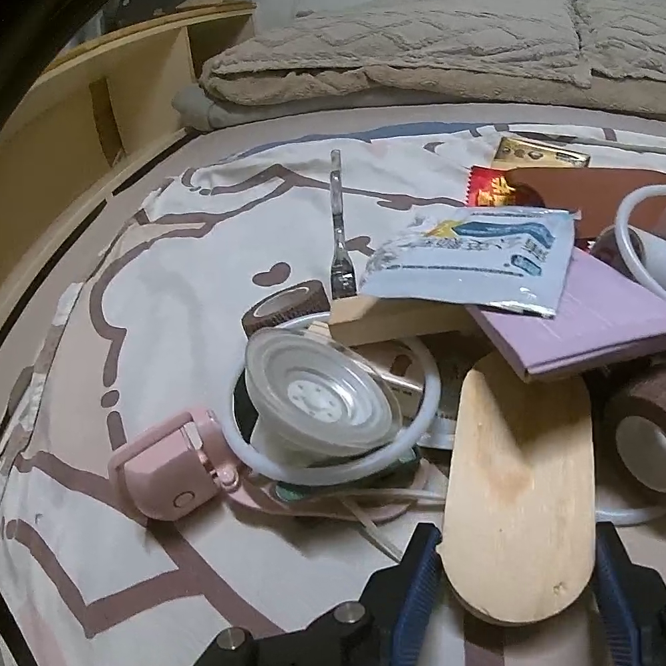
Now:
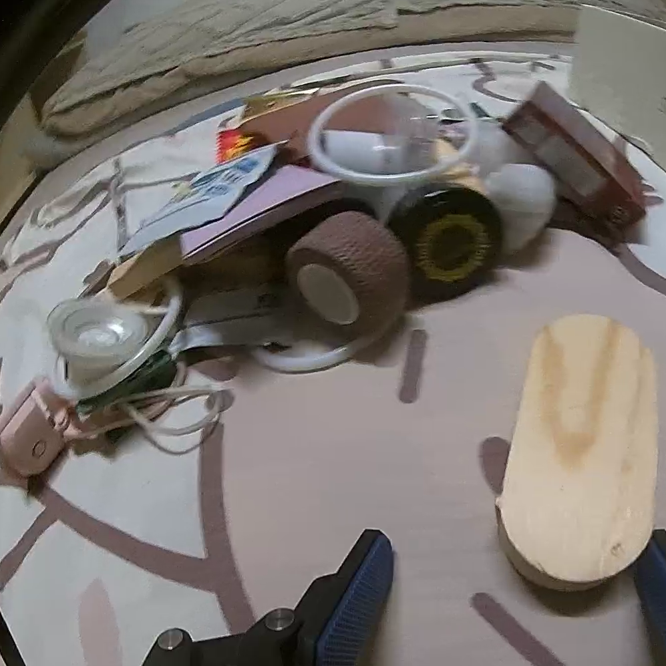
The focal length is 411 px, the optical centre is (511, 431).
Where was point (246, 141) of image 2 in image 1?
[507, 191]
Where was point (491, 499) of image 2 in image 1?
out of view
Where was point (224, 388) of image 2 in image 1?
hidden
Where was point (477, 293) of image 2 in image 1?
out of view
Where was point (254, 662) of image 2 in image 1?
on the gripper
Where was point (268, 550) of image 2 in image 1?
out of view
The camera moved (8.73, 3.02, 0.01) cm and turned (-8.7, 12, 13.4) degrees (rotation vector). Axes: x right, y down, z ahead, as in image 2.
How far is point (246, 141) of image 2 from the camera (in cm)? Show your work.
Same point in image 1: (507, 191)
Lens distortion: too large to triangulate
Estimated depth ≈ 16.0 cm
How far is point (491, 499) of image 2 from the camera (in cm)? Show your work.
Same point in image 1: out of view, so can't triangulate
Estimated depth ≈ 12.9 cm
